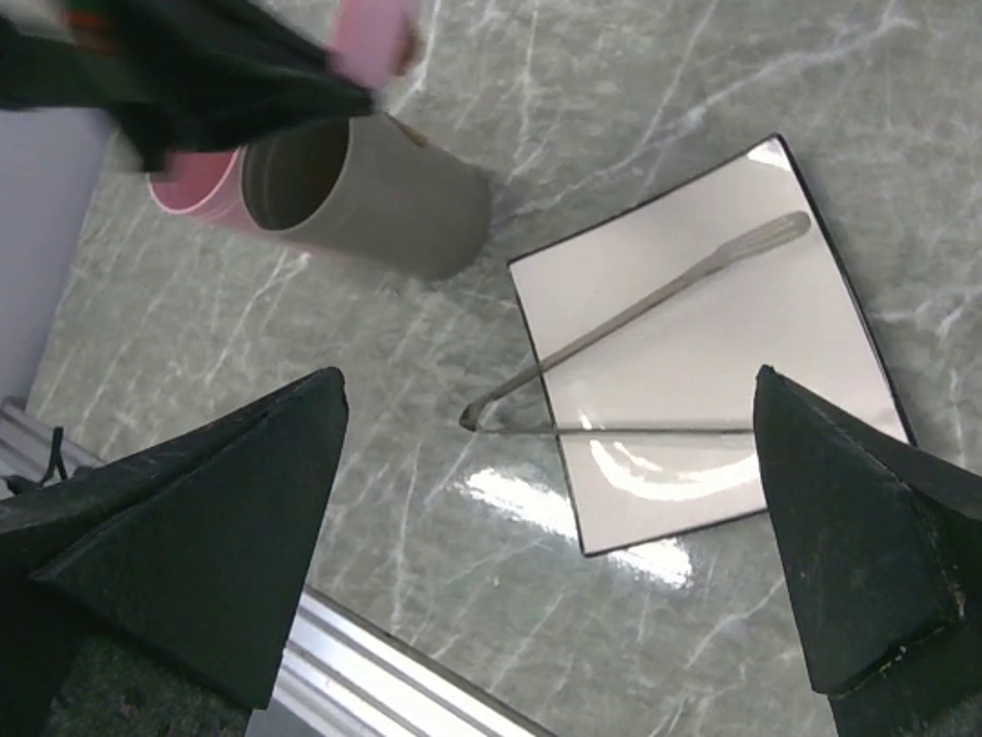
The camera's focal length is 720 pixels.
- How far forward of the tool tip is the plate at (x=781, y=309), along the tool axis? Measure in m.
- 0.197 metres.
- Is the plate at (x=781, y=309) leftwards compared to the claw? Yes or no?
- No.
